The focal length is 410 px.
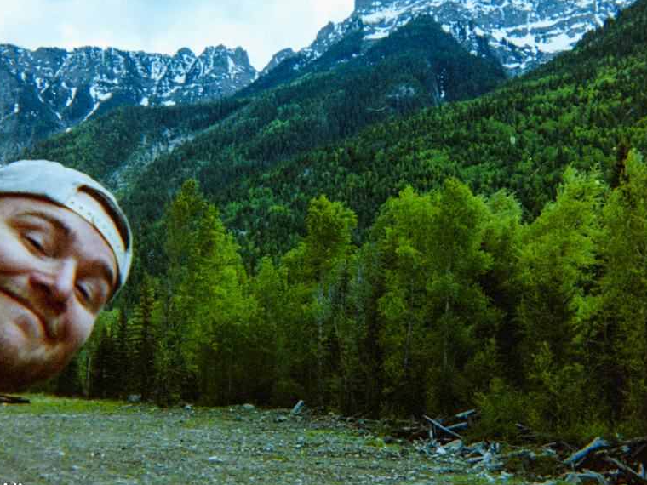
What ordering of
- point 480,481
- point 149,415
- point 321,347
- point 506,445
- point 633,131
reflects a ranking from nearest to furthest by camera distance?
point 480,481
point 506,445
point 149,415
point 321,347
point 633,131

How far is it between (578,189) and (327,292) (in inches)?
436

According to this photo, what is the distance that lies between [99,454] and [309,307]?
54.1 feet

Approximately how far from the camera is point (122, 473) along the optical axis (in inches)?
150

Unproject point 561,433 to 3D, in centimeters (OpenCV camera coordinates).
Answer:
(637, 513, 1115)

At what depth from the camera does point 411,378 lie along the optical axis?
16.1 meters

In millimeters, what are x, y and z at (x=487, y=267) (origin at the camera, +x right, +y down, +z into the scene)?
(6127, 944, 15458)

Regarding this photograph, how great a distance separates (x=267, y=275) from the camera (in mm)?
24312

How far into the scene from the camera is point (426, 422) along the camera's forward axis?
1445 cm

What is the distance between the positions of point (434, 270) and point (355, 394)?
25.4 ft

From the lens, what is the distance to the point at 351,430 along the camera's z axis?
1478cm

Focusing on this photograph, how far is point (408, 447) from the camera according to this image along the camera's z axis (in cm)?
1167

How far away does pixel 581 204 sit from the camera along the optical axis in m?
15.0

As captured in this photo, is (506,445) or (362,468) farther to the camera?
(506,445)

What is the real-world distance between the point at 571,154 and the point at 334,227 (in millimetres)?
78749

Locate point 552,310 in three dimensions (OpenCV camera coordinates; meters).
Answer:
(7.58, 2.27, 13.72)

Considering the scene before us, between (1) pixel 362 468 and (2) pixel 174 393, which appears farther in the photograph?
(2) pixel 174 393

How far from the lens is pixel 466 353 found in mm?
15580

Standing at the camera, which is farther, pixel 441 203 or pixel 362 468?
pixel 441 203

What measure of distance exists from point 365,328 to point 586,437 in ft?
31.2

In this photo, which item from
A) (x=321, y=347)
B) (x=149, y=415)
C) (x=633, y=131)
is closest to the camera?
(x=149, y=415)

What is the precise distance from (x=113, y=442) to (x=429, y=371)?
38.1 feet

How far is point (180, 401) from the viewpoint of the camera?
21.9 m
